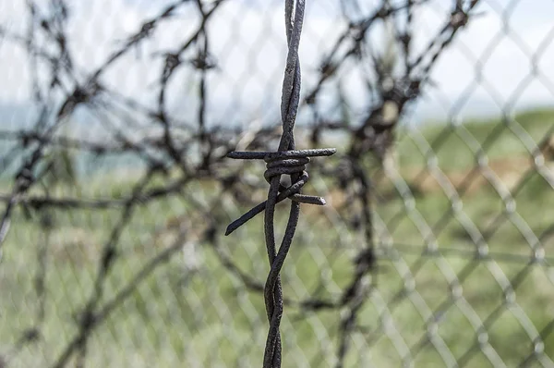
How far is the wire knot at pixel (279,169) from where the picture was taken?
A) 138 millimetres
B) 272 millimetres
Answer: B)
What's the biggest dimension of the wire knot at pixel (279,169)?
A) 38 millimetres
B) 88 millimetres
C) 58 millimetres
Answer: A)
